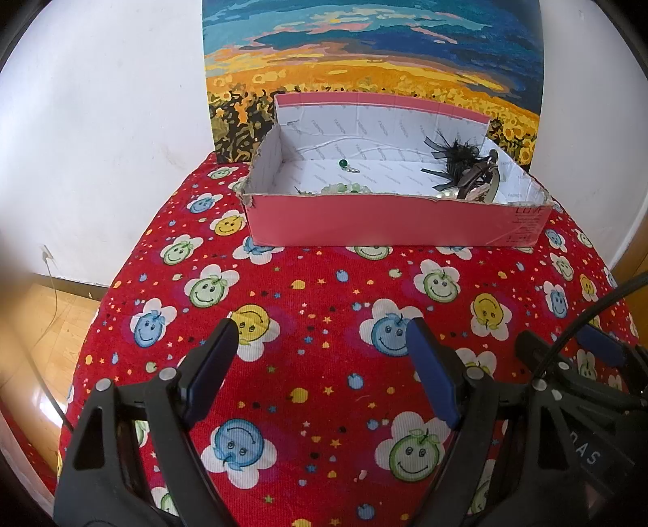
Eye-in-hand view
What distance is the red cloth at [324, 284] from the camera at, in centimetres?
16.3
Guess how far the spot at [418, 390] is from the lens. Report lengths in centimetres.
11.2
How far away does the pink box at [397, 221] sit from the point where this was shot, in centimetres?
16.5
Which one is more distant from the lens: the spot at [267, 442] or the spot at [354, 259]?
spot at [354, 259]
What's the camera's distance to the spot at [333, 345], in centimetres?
13.4
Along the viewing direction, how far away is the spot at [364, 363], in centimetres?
12.6
